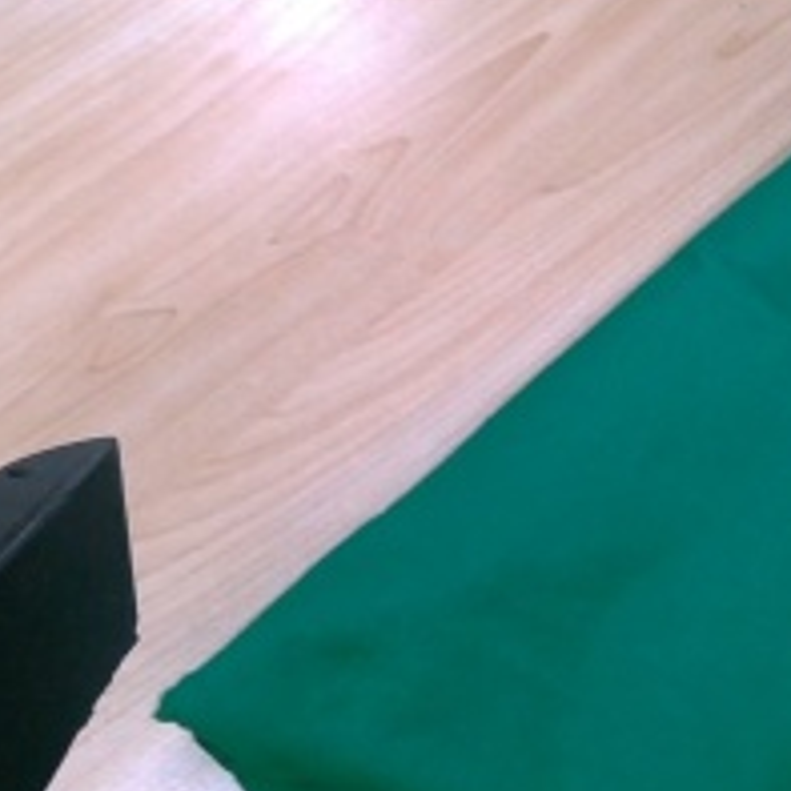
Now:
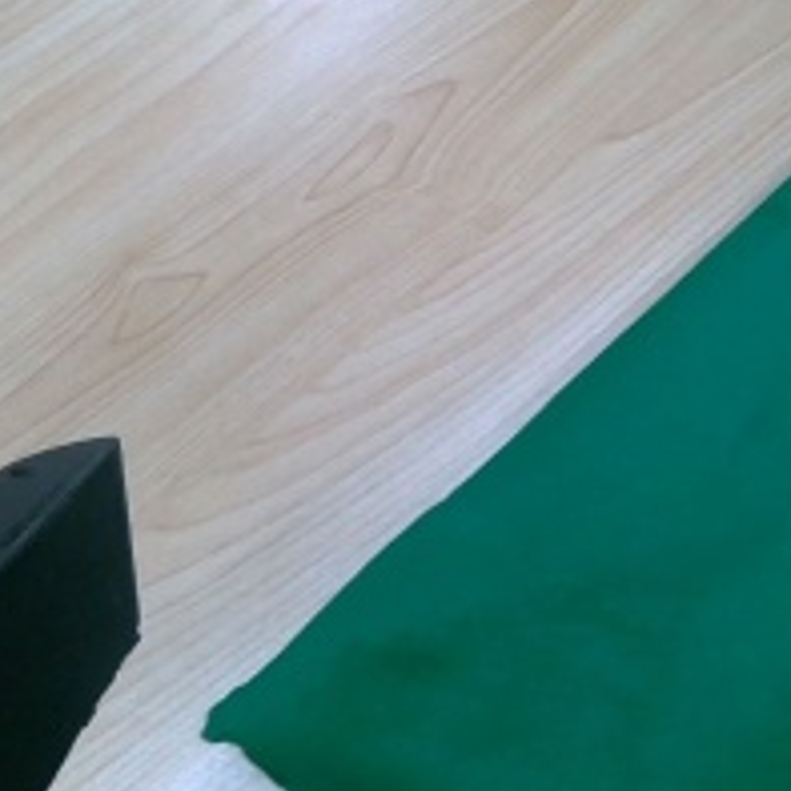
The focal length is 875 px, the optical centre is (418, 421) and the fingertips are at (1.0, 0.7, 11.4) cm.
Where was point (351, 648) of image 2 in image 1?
[291, 641]
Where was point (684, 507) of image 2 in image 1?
[598, 519]
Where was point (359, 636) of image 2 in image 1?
[298, 630]
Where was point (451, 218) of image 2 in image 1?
[400, 262]
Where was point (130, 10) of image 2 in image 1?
[117, 71]
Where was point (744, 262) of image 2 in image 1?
[661, 302]
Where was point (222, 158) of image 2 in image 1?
[195, 206]
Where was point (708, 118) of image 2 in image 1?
[635, 173]
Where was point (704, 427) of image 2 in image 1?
[620, 448]
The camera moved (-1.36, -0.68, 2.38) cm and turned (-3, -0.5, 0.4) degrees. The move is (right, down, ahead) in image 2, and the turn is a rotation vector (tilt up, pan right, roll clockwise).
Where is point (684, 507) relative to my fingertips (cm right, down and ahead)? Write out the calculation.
Same point in image 1: (598, 519)
Lens distortion: small
Corrected for the turn = (598, 519) rotated by (3, 0.5, -0.4) degrees = (606, 472)
Shift in x = 606 − 684 = -78 px
Pixels from centre = 606 − 418 = 188 px
Depth = (focal length × move right − pixels from centre × move ahead) ÷ shift = (875 × (-1.36) − 188 × 2.38) ÷ (-78) = (-1190 − 447.44) ÷ (-78) = -1637.44 ÷ (-78) = 21.0 cm
Right of the camera = (x − centre x) × depth ÷ focal length = (684 − 418) × 21.0 ÷ 875 = 6.4 cm
Down from the camera = (y − centre y) × depth ÷ focal length = (507 − 421) × 21.0 ÷ 875 = 2.1 cm
From the fingertips = (right, down, depth) − fingertips = (6.4, 2.1, 21.0) − (1.0, 0.7, 11.4) = (5.4, 1.4, 9.6) cm
Between the fingers? no
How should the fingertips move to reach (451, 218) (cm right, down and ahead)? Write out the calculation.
Same point in image 1: (400, 262)
Lens distortion: small
Corrected for the turn = (400, 262) rotated by (3, 0.5, -0.4) degrees = (406, 214)
Shift in x = 406 − 451 = -45 px
Pixels from centre = 406 − 418 = -12 px
Depth = (focal length × move right − pixels from centre × move ahead) ÷ shift = (875 × (-1.36) − (-12) × 2.38) ÷ (-45) = (-1190 − (-28.56)) ÷ (-45) = -1161.44 ÷ (-45) = 25.8 cm
Right of the camera = (x − centre x) × depth ÷ focal length = (451 − 418) × 25.8 ÷ 875 = 1.0 cm
Down from the camera = (y − centre y) × depth ÷ focal length = (218 − 421) × 25.8 ÷ 875 = -6.0 cm
From the fingertips = (right, down, depth) − fingertips = (1.0, -6.0, 25.8) − (1.0, 0.7, 11.4) = (0.0, -6.7, 14.4) cm
Between the fingers? no
